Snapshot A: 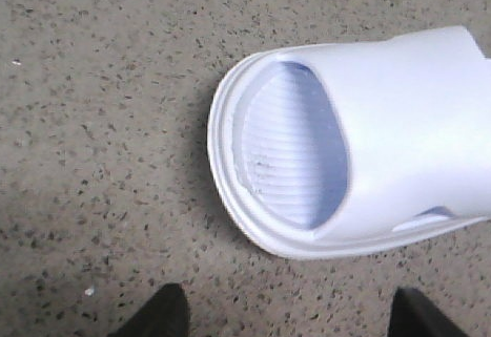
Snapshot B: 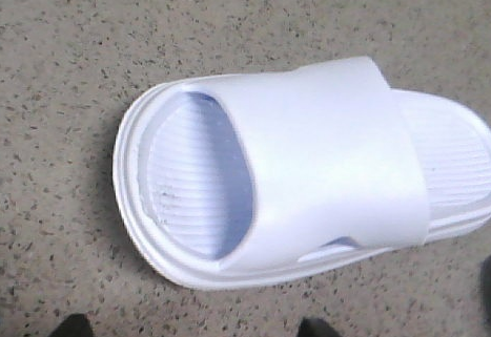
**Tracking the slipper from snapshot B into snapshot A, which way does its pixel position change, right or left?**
right

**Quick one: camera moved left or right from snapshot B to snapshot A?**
left

